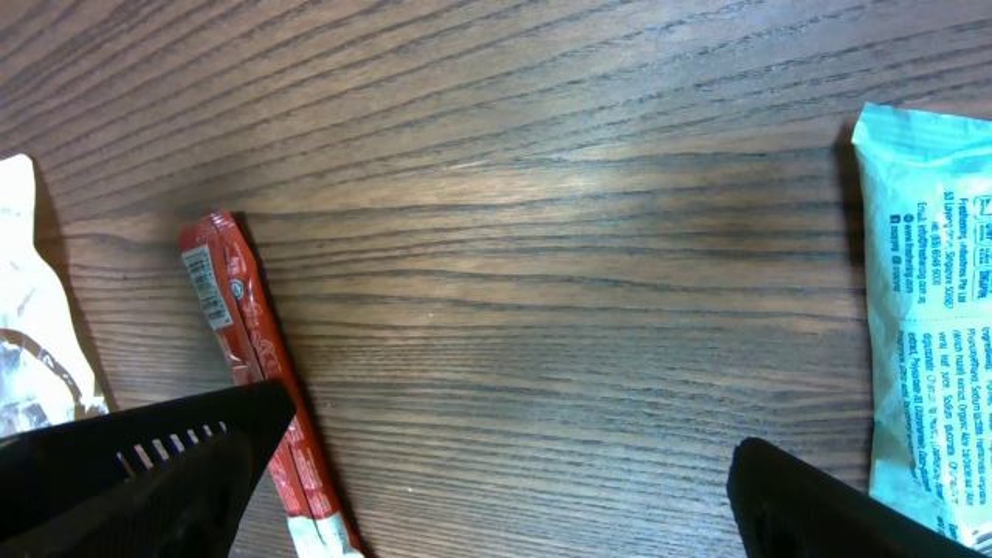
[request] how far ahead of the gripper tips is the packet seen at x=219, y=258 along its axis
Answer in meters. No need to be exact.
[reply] roughly 0.10 m
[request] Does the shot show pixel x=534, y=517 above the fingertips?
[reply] no
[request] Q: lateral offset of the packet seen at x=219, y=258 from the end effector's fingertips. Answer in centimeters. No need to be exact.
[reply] 10 cm to the left
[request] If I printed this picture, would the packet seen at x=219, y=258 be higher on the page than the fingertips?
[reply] yes
